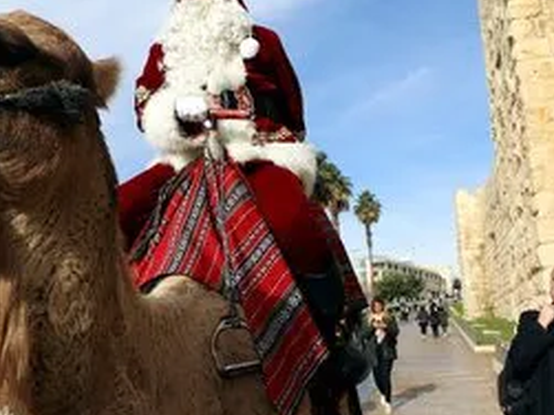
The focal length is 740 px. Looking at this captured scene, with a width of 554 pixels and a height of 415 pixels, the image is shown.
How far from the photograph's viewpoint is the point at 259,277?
101 inches

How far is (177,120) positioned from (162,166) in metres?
0.26

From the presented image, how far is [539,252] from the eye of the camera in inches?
503

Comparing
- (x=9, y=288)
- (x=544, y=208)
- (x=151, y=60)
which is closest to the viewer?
(x=9, y=288)

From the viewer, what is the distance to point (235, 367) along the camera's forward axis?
2253 millimetres

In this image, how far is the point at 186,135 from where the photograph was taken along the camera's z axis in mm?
3030

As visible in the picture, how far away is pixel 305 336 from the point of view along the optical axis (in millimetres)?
2535

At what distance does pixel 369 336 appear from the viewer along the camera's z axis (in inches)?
156

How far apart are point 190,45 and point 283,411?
1.62m

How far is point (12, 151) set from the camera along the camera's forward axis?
150 cm

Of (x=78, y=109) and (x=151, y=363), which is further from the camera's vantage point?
(x=151, y=363)

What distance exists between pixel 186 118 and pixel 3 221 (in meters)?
1.49

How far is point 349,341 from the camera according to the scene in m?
3.24

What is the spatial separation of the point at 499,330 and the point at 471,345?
408 centimetres

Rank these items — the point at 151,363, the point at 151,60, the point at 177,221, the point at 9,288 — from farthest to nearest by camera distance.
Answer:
the point at 151,60 → the point at 177,221 → the point at 151,363 → the point at 9,288

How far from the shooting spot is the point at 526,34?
1325 cm

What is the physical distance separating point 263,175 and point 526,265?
15043mm

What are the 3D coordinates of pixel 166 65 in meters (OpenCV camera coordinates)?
(-0.48, -0.62, 3.23)

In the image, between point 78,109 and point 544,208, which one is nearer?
point 78,109

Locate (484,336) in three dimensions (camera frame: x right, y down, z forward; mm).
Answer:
(6494, 4037, 23490)

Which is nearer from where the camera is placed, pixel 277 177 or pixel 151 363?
pixel 151 363

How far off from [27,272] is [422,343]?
3598 centimetres

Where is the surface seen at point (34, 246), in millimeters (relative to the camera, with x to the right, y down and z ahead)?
(-513, 81, 1566)
